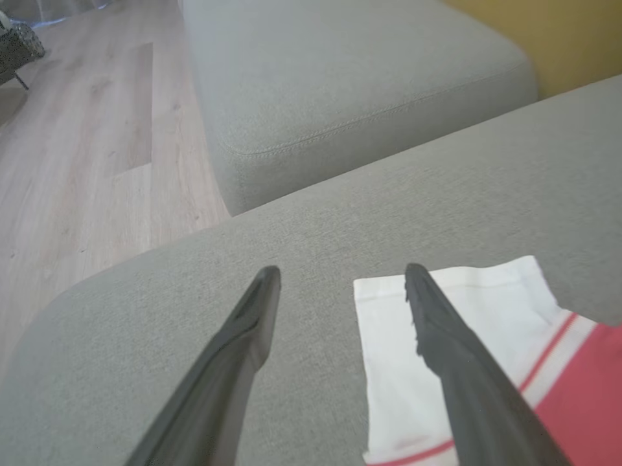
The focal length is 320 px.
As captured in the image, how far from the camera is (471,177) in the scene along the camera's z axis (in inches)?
11.47

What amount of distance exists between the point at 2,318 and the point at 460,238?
1.083 m

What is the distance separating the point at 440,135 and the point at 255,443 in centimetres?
47.5

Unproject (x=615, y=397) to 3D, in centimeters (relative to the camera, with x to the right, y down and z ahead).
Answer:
(17.1, 9.4, 16.0)

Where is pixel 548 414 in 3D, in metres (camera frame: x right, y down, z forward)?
(0.133, 0.103, 0.166)

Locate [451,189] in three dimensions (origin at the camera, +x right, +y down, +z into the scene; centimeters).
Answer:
(13.2, -4.1, 28.7)

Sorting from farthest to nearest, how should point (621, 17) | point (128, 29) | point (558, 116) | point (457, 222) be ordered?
point (128, 29) > point (621, 17) > point (558, 116) > point (457, 222)

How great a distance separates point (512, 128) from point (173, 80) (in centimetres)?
149.3

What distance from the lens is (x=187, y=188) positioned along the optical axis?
3.149 ft

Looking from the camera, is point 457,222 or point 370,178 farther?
point 370,178

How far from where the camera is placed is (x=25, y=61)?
6.194 ft

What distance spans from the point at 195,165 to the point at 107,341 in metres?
0.826

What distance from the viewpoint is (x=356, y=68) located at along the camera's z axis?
0.493 meters

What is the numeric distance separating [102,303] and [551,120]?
49.5cm

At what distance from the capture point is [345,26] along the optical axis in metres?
0.584

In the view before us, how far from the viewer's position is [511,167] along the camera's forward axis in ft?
0.945

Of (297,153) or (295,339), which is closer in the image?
(295,339)

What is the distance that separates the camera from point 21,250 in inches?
37.56

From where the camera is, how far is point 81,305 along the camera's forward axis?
310 mm

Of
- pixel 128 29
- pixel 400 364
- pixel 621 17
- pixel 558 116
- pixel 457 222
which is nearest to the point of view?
pixel 400 364

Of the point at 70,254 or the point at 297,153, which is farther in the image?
the point at 70,254

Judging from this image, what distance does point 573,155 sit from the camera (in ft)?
0.917

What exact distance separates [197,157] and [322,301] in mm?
925
